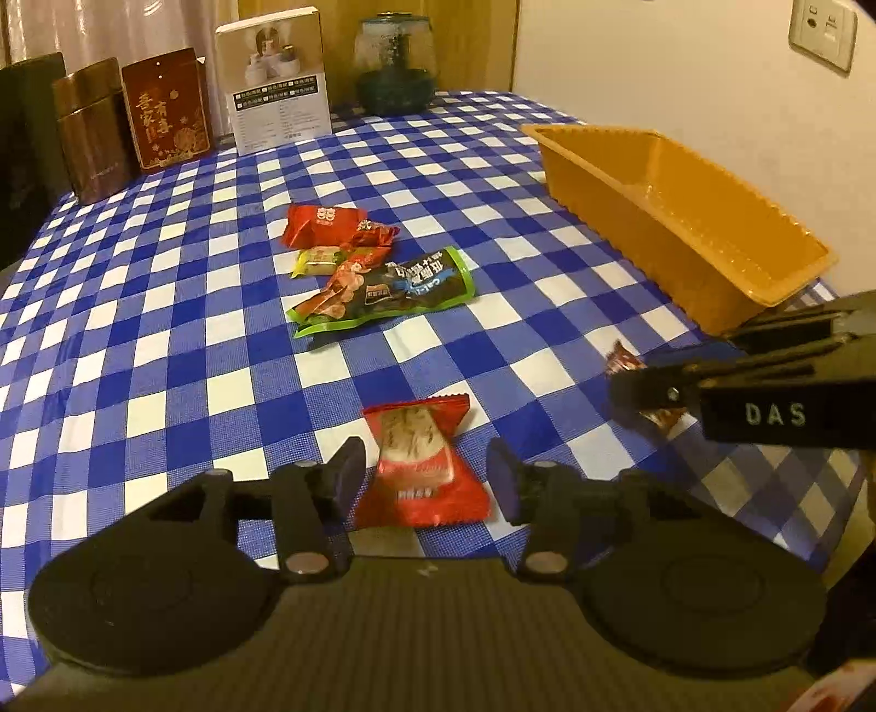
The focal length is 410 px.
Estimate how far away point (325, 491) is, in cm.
9.0
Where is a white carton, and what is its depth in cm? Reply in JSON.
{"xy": [274, 77], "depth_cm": 40.9}
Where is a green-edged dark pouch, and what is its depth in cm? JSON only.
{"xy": [395, 291], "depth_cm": 23.9}
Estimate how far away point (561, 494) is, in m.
0.083
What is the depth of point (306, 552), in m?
0.063
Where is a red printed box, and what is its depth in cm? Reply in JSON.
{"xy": [167, 107], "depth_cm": 39.3}
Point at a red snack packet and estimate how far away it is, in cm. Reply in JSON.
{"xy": [323, 222], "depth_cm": 29.1}
